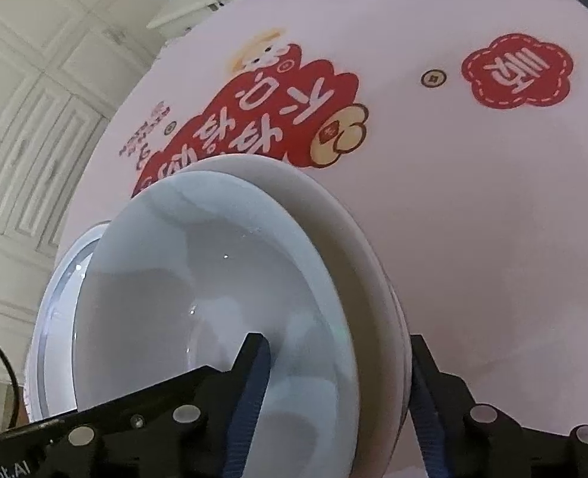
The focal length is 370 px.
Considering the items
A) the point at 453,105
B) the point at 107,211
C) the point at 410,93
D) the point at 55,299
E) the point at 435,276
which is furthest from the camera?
the point at 107,211

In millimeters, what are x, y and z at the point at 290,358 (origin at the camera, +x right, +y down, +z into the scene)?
(-2, 39, 115)

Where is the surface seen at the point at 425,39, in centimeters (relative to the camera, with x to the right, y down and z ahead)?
(8.9, -14.2, 21.9)

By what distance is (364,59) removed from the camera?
0.24 m

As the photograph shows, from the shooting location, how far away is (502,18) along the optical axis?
0.629 feet

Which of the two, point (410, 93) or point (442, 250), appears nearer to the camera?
point (442, 250)

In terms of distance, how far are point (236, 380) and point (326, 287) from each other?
37 millimetres

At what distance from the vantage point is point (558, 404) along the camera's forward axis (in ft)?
0.35

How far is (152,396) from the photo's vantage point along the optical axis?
0.11 metres

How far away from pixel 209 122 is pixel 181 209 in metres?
0.22

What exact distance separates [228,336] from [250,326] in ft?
0.04

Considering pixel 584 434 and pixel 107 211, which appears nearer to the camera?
pixel 584 434

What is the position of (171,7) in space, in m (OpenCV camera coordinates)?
(-0.589, -1.053, 1.371)

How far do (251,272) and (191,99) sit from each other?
0.29m

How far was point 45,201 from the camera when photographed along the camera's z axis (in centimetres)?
150.8

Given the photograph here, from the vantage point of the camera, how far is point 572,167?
0.14 m

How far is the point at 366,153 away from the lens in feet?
0.68

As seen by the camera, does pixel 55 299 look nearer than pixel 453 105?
No

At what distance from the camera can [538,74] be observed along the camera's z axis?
0.16 m

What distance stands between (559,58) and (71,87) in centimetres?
192.1

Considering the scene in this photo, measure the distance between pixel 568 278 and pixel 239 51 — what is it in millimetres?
347

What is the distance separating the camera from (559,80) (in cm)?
15.5

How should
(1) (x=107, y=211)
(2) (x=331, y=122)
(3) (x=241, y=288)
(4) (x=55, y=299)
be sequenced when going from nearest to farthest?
(3) (x=241, y=288), (2) (x=331, y=122), (4) (x=55, y=299), (1) (x=107, y=211)
